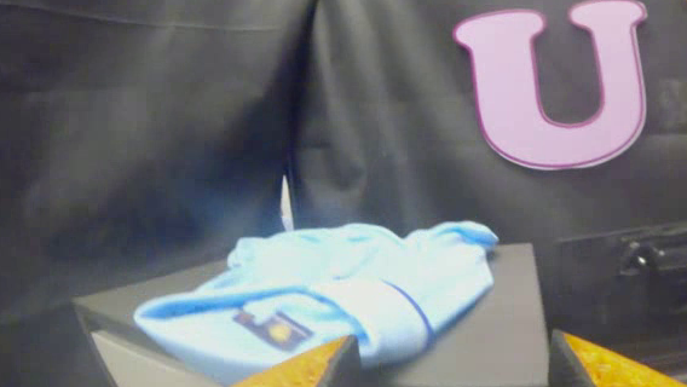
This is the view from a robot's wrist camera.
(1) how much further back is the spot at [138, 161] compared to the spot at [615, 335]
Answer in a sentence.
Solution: Compared with the spot at [615, 335], the spot at [138, 161] is farther from the lens by 17.1 centimeters.
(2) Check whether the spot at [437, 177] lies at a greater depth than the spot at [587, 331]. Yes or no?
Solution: yes
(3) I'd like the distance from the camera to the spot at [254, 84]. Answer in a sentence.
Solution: The spot at [254, 84] has a depth from the camera of 74.3 centimeters.
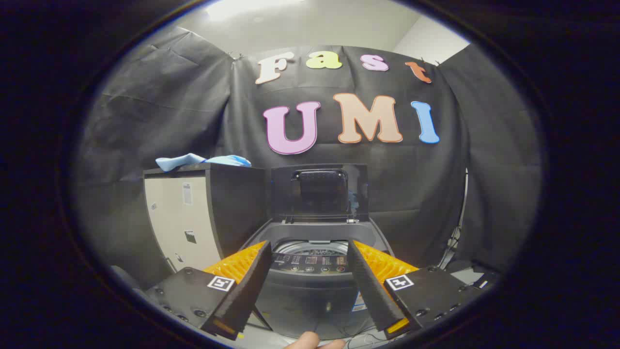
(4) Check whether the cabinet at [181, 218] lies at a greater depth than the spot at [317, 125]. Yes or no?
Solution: no
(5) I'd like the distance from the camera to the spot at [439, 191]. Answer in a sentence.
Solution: The spot at [439, 191] has a depth from the camera of 76.7 centimeters.
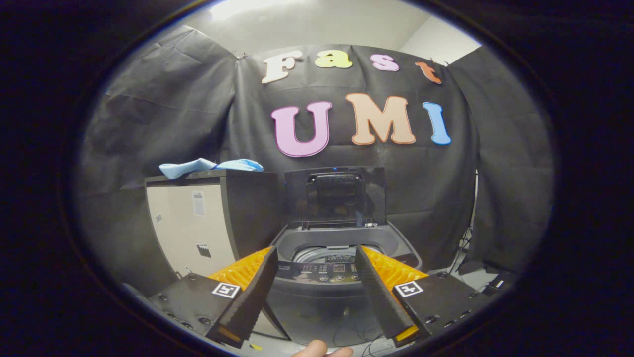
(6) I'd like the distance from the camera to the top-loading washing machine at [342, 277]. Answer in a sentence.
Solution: The top-loading washing machine at [342, 277] has a depth from the camera of 30.1 centimeters.
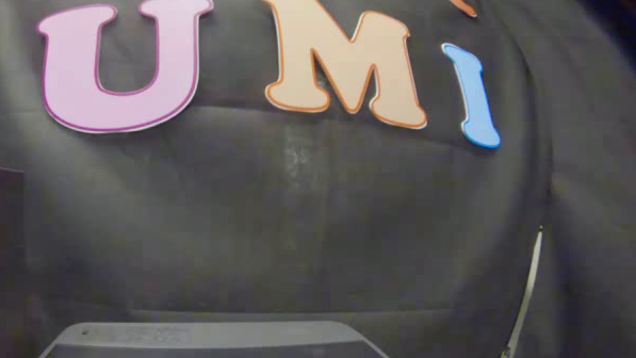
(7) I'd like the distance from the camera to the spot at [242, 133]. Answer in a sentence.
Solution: The spot at [242, 133] has a depth from the camera of 52.5 centimeters.
